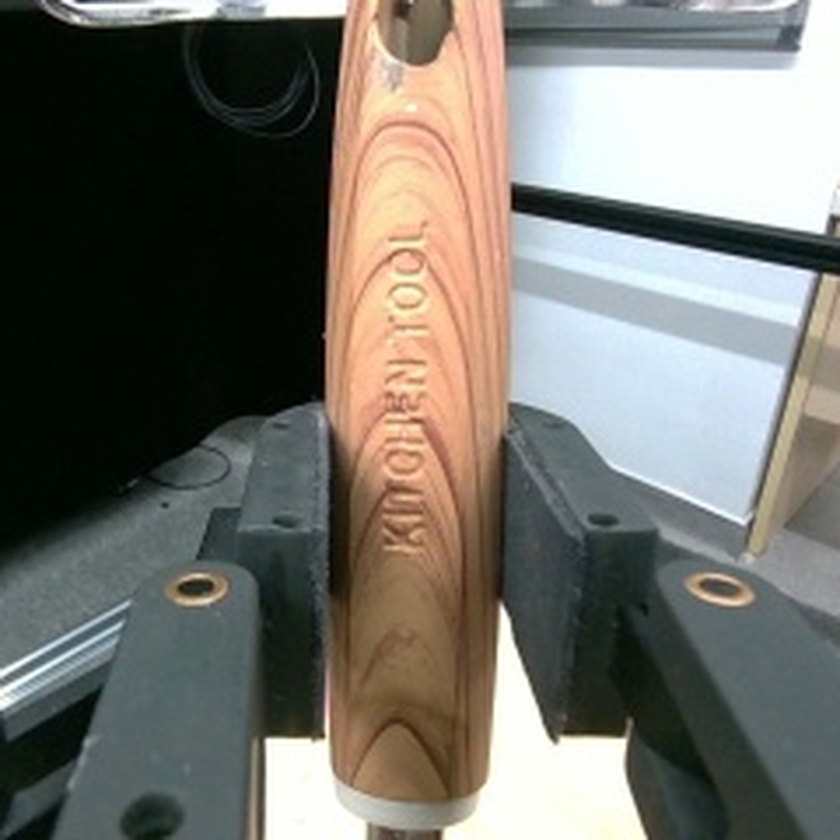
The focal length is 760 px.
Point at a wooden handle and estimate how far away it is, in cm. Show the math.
Location: (421, 190)
Opposite edges: (330, 414), (505, 414)
Apparent size = 505 − 330 = 175 px
Actual size ≈ 2.2 cm
Distance from the camera = focal length × actual size ÷ apparent size = 760 × 2.2 ÷ 175 = 9.6 cm
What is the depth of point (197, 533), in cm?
166.3
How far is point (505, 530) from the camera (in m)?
0.097
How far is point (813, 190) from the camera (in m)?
1.170
